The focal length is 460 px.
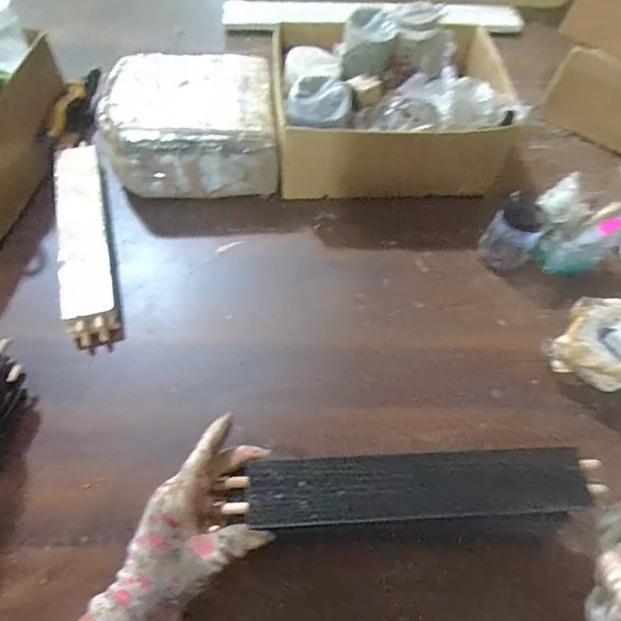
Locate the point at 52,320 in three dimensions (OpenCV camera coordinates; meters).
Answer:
(-0.297, 0.012, 0.533)

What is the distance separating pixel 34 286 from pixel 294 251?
32.0 cm

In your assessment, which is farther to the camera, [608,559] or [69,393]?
[69,393]

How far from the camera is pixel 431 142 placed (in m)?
0.645

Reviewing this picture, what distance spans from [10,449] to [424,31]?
2.358 feet

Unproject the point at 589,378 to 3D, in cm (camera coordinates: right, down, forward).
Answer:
(32.5, 8.0, 53.9)

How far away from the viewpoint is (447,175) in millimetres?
670

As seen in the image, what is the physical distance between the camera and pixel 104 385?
1.666 ft

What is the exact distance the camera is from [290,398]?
51.3 cm

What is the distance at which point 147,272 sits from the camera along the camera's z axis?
0.579 m

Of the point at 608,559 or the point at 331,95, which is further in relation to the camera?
the point at 331,95

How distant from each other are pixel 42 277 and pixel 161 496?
0.349 m

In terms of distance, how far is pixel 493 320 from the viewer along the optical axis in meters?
0.588

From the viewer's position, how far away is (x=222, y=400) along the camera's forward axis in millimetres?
508

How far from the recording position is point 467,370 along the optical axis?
0.557 metres

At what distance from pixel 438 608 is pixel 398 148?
0.542m

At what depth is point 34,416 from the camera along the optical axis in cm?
49.7

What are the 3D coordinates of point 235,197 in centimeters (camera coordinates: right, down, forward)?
(-10.5, -15.9, 65.1)

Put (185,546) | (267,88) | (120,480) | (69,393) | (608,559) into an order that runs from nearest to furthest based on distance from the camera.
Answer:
(185,546)
(608,559)
(120,480)
(69,393)
(267,88)

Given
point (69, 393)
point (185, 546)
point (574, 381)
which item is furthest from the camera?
point (574, 381)

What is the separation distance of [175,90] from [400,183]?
329 mm

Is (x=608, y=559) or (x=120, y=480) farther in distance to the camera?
(x=120, y=480)

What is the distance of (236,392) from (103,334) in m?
0.169
